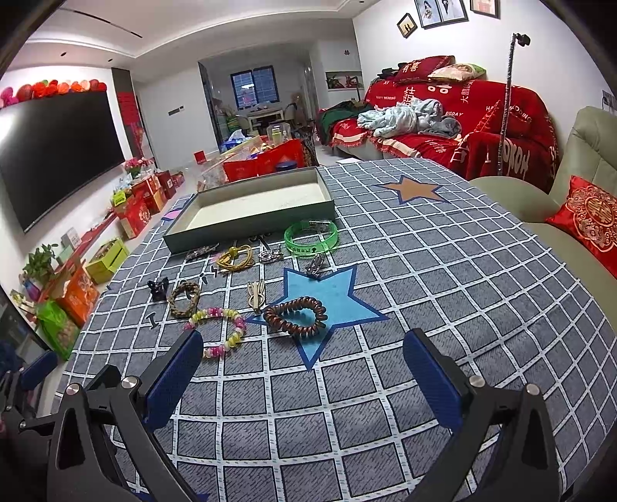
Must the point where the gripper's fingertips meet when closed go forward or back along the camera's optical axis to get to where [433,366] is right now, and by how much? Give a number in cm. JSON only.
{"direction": "back", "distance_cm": 5.6}

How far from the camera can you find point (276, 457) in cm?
12.7

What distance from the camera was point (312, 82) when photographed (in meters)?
4.297

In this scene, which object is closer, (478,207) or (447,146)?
(478,207)

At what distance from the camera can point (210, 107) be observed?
3.885 metres

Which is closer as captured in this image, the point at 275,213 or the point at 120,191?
the point at 275,213

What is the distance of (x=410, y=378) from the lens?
16.0 centimetres

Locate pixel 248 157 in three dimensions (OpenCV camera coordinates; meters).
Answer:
(-0.278, -0.553, 1.128)

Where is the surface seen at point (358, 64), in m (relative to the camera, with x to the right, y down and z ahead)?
(1.147, -4.033, 3.427)

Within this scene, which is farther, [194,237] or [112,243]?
[112,243]

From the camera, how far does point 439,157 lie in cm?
97.7

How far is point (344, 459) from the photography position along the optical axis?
120 millimetres

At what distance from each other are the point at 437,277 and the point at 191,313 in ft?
0.942

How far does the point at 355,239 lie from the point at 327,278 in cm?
8.4

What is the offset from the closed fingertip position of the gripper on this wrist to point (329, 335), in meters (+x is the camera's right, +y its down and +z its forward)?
(0.024, 0.028, 0.079)

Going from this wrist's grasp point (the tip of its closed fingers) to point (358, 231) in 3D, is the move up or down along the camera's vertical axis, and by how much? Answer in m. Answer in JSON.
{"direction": "up", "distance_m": 0.084}

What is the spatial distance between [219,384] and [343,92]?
203.48 inches

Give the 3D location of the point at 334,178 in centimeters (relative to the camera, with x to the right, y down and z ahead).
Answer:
(7.6, -19.8, 52.3)

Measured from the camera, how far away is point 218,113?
470.2 cm

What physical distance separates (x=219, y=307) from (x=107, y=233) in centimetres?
224.1

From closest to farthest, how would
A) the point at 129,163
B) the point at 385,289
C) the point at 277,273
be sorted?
the point at 385,289 → the point at 277,273 → the point at 129,163

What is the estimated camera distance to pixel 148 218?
7.146 feet

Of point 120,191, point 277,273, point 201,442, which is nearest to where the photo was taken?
point 201,442

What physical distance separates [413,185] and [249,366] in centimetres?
45.5

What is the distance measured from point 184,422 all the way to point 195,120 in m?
5.121

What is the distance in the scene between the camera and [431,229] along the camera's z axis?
1.022 ft

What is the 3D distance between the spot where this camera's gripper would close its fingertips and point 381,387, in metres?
0.090
